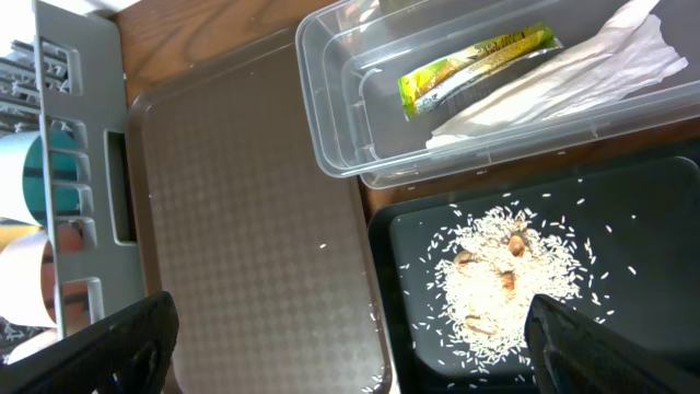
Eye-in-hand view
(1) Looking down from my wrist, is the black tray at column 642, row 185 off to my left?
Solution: No
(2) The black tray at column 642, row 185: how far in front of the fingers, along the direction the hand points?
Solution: ~186 millimetres
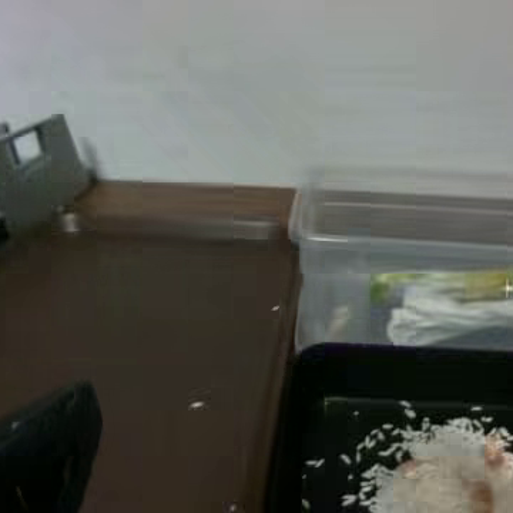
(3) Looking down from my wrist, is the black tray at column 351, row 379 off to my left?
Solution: No
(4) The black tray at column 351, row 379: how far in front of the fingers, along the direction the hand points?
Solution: ~171 millimetres
